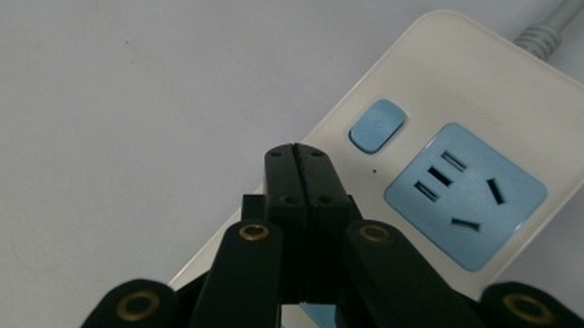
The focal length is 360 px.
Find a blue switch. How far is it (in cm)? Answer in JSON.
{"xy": [378, 124], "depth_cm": 11.9}
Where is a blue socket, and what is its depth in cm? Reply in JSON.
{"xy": [465, 193], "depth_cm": 10.9}
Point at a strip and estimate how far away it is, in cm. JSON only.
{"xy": [503, 104], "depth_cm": 11.3}
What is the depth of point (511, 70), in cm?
11.5
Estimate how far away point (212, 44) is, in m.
0.171
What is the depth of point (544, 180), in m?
0.105
